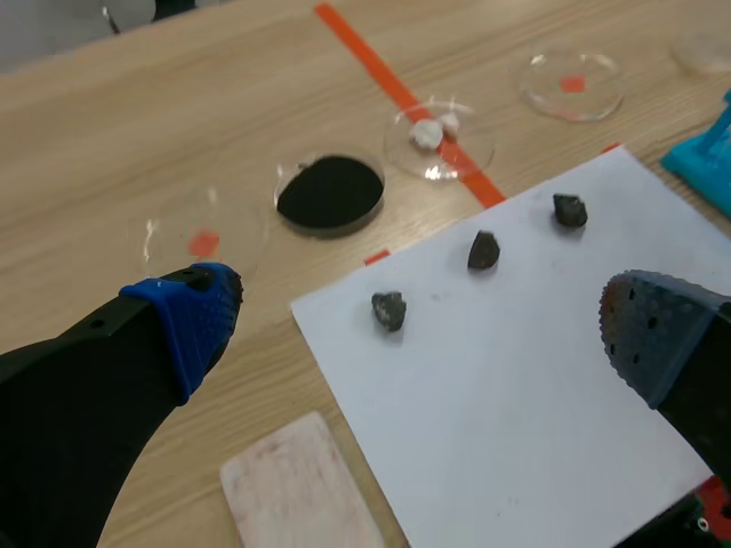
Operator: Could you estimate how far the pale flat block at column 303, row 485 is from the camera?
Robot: Close to 0.236 m.
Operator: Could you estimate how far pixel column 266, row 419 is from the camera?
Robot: Close to 0.266 m.
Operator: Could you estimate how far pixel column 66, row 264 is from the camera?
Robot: Close to 0.326 m.
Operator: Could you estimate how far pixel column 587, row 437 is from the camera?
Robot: Close to 0.255 m.
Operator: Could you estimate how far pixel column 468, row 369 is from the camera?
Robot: Close to 0.277 m.
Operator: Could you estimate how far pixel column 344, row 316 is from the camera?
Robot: Close to 0.298 m.
